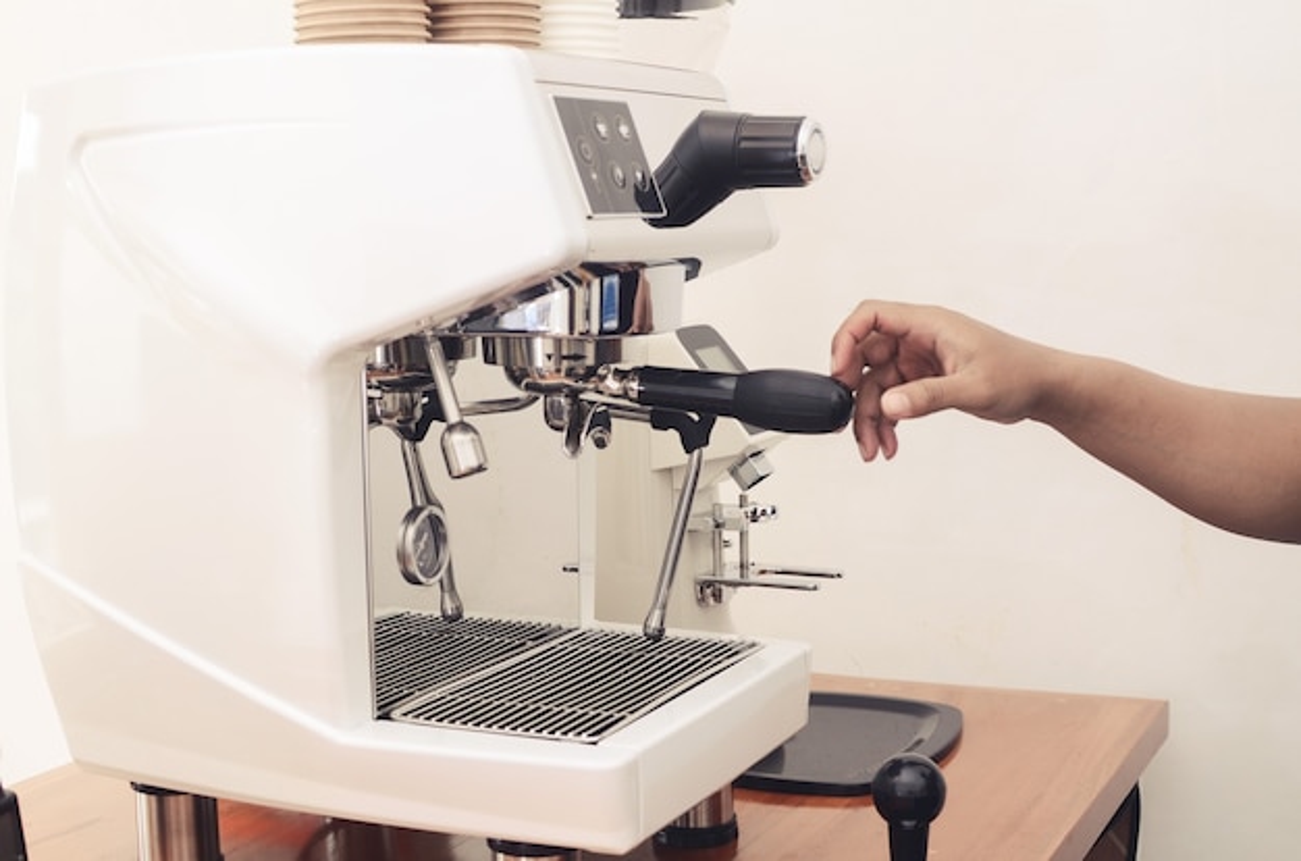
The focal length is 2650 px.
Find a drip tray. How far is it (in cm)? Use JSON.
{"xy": [535, 676], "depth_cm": 166.4}
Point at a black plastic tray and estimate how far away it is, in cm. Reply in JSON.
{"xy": [853, 743], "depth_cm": 195.8}
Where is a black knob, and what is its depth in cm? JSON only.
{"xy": [734, 161], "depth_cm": 153.5}
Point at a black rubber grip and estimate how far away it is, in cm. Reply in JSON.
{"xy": [753, 398], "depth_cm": 156.5}
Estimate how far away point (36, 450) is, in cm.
164.4
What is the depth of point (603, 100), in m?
1.547
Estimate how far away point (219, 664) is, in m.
1.578
